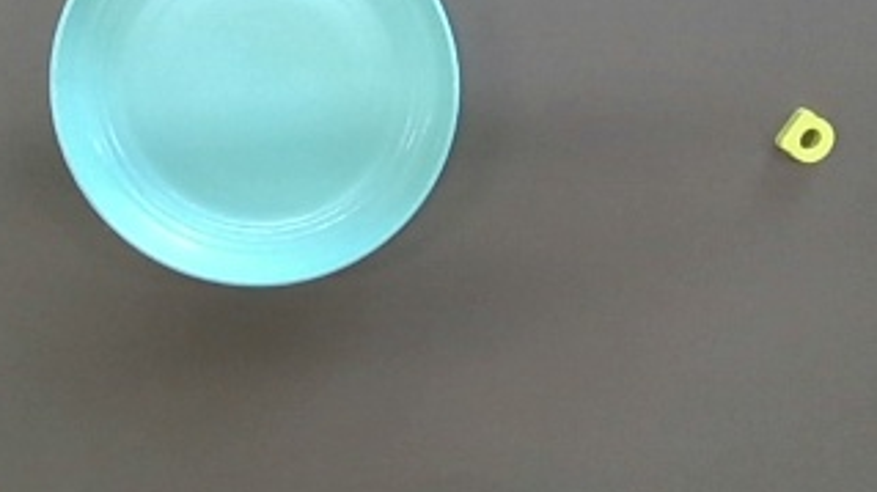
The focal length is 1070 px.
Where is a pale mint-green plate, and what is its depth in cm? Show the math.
Pixel: (254, 70)
Edge pixels: (50, 85), (457, 85)
Span in the image = 457 - 50 = 407 px
Actual span ~ 19.6 cm
Distance from the camera = focal length * actual span / span in the image = 1070 * 19.6 / 407 = 51.5 cm
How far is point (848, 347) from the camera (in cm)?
57.9
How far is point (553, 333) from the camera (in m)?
0.571
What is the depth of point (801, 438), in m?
0.587
